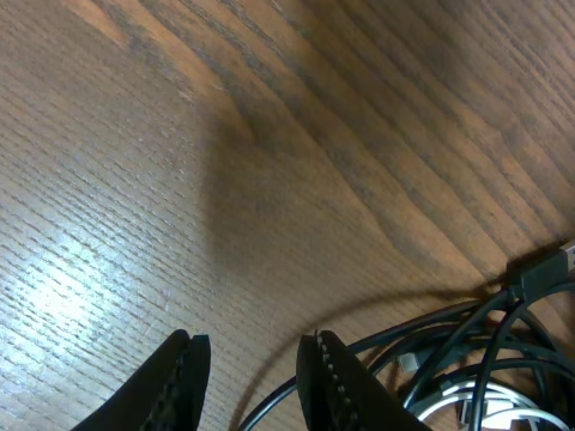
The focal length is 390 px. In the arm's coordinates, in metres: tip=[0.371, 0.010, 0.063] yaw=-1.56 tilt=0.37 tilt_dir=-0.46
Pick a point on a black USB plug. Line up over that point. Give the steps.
Black USB plug: at (543, 274)
Where the gripper would land: (222, 272)
Offset right in the picture ≈ 0.153 m
Offset up in the picture ≈ -0.005 m
Picture right, in the arm's axes = (cos(yaw), sin(yaw)) = (cos(-1.56), sin(-1.56)) = (0.011, -1.000)
Picture up, in the arm's axes = (-sin(yaw), cos(yaw)) = (1.000, 0.011)
Move = offset right · picture right + offset up · picture up = 0.153 · (0.011, -1.000) + (-0.005) · (1.000, 0.011) = (-0.003, -0.153) m
Target = tip + move = (0.371, 0.010) + (-0.003, -0.153) = (0.368, -0.143) m
Distance to move = √((-0.003)² + (-0.153)²) = 0.153 m
Already lined up (within 0.02 m)? 0.153 ≥ 0.02, so no
